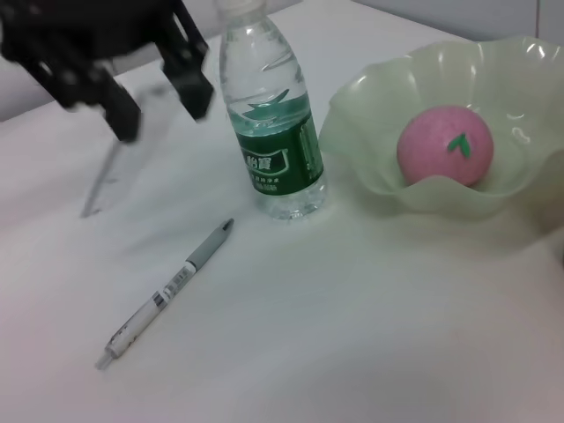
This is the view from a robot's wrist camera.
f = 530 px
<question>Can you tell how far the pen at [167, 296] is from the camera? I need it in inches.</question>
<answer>15.0 inches.</answer>
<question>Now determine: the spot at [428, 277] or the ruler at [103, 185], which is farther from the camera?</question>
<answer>The ruler at [103, 185] is the more distant one.</answer>
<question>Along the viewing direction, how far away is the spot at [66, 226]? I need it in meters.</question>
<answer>Depth: 0.497 meters.</answer>
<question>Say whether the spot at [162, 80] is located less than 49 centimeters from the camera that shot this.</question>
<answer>no</answer>
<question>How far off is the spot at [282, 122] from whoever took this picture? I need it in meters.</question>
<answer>Maybe 0.373 meters.</answer>
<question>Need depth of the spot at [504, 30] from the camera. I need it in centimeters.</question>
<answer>Around 56.2 centimeters.</answer>
